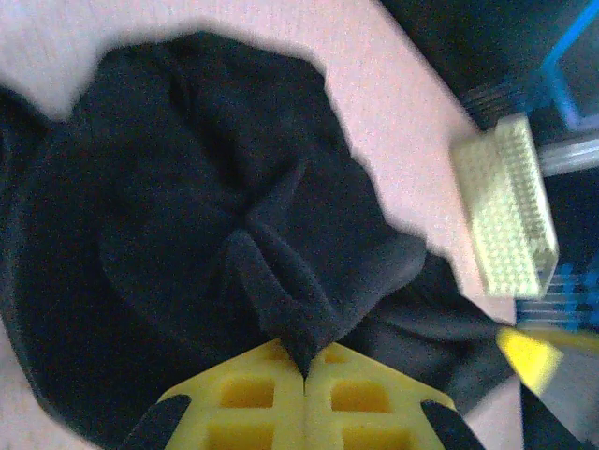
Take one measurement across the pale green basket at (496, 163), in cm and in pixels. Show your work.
True size ≈ 28.2 cm
Edges: (487, 131), (529, 297)
Apparent size = √((529 - 487)² + (297 - 131)²) = 171 px
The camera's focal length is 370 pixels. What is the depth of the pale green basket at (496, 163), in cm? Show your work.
Depth = focal length · true size / apparent size = 370 · 28.2 / 171 = 61.0 cm
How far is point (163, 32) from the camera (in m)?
0.269
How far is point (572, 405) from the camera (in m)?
0.227
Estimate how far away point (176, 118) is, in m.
0.246
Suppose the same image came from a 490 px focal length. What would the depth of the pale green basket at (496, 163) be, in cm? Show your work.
Depth = focal length · true size / apparent size = 490 · 28.2 / 171 = 80.8 cm
